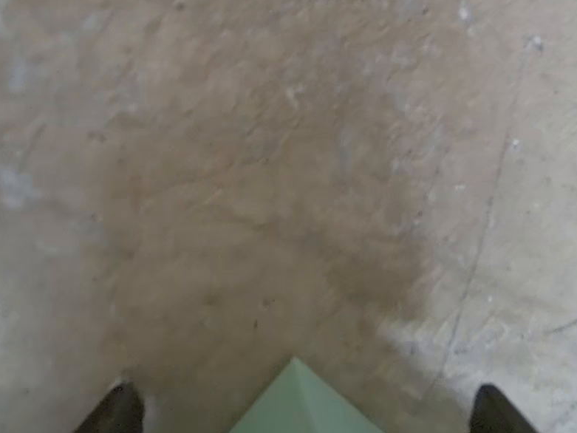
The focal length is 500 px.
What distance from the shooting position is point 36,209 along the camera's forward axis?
90 mm

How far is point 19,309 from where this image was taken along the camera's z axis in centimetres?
9.5

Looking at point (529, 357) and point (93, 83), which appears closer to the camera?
point (93, 83)

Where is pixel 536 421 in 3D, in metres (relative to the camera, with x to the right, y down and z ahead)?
(0.063, 0.047, 0.130)

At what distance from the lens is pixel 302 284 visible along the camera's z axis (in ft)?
0.345

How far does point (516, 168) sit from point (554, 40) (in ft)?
0.089

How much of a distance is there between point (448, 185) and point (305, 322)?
0.041 metres

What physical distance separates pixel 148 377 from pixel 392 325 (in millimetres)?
52

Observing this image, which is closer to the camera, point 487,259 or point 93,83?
point 93,83

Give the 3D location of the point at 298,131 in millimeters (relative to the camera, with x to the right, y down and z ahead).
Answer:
(2, -16, 95)

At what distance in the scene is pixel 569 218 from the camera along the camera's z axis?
115 millimetres

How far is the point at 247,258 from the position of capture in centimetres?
10.1

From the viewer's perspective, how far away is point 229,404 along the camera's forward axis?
10.9 cm

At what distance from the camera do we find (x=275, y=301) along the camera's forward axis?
10.5cm

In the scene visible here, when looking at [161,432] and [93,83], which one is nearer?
[93,83]

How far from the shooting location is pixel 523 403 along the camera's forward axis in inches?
5.02

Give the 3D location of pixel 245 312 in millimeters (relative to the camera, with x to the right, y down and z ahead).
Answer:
(-8, 17, 104)

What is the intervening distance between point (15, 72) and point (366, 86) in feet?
0.205

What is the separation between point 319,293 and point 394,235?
0.020 meters

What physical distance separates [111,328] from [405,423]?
0.226 feet

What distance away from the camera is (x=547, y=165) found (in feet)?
0.359
